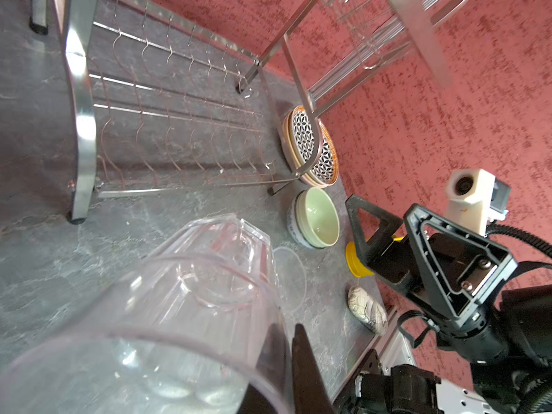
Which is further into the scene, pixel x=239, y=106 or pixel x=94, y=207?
pixel x=239, y=106
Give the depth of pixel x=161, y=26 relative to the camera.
42.9 centimetres
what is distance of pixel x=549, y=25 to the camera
46.4 centimetres
